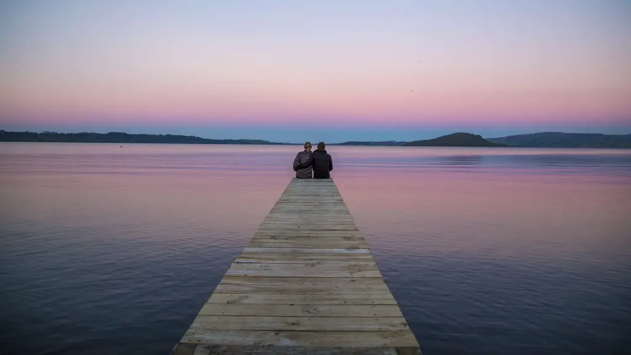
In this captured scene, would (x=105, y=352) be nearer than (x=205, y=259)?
Yes

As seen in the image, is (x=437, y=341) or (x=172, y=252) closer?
(x=437, y=341)

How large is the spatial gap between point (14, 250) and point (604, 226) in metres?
22.1

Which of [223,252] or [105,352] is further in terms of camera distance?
[223,252]

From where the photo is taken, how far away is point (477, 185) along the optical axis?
1382 inches

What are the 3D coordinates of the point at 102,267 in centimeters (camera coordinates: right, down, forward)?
(-561, 236, 1138)

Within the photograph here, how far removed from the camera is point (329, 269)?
690 cm

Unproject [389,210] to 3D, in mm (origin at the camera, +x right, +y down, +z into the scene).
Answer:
(3832, 1716, 22469)

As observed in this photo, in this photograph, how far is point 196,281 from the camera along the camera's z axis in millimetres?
10383

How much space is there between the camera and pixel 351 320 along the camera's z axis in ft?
15.8

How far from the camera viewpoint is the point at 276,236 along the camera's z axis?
9.45 m

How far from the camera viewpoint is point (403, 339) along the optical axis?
4344 millimetres

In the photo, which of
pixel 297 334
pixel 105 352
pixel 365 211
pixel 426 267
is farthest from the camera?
pixel 365 211

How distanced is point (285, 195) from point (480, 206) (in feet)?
41.8

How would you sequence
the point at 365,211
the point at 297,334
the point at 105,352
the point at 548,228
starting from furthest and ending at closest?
the point at 365,211 > the point at 548,228 > the point at 105,352 > the point at 297,334

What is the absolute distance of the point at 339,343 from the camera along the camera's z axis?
14.0 ft

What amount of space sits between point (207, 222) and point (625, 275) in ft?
48.2

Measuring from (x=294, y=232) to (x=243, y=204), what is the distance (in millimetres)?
14456

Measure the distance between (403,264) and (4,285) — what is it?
9.83m

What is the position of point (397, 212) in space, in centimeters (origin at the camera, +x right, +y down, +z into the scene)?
(413, 176, 2181)

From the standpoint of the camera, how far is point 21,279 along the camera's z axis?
33.7 feet

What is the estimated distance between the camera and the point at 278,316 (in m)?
4.88

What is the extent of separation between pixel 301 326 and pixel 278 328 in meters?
0.24
